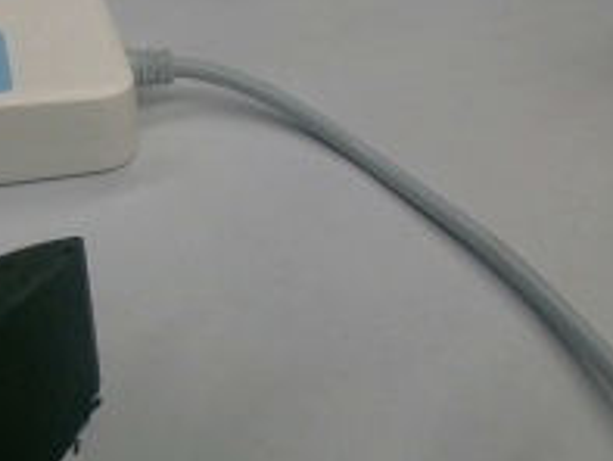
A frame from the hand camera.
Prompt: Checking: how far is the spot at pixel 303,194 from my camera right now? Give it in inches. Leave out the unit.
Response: 8.7

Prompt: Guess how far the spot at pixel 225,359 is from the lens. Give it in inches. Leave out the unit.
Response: 6.8

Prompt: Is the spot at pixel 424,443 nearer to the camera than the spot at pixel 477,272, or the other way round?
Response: spot at pixel 424,443

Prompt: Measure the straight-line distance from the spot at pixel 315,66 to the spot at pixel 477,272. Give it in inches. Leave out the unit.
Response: 4.7

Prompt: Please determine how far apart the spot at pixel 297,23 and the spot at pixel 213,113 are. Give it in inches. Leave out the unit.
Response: 3.3

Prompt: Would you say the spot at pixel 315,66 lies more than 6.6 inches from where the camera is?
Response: Yes

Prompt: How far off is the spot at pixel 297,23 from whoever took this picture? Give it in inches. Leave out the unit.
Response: 12.0

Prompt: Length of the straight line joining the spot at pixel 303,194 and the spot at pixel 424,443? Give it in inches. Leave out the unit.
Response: 3.6

